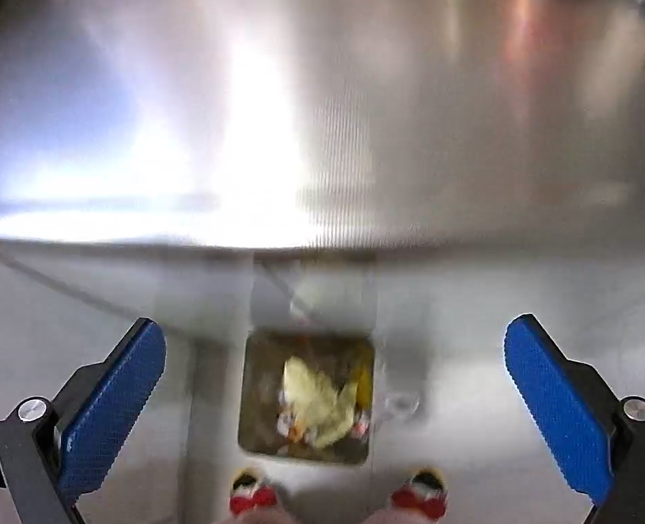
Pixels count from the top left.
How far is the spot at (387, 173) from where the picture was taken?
About 18.8 centimetres.

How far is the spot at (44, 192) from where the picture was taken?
About 23.2 centimetres.

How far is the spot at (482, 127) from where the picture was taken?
About 18.6 centimetres.

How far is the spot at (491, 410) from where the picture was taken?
About 84.3 centimetres.

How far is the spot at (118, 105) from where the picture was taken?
About 24.1 centimetres.

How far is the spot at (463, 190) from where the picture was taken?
About 17.9 centimetres.

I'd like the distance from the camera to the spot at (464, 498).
About 79.6 centimetres.

